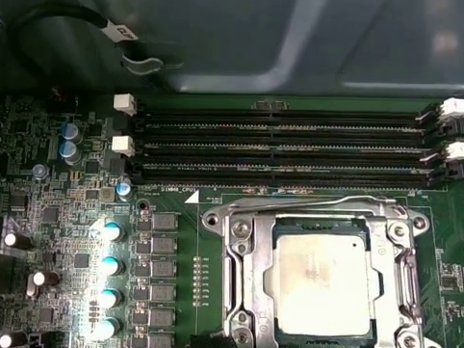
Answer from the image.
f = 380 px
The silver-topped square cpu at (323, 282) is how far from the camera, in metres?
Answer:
0.160
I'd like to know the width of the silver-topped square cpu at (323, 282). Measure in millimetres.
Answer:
48
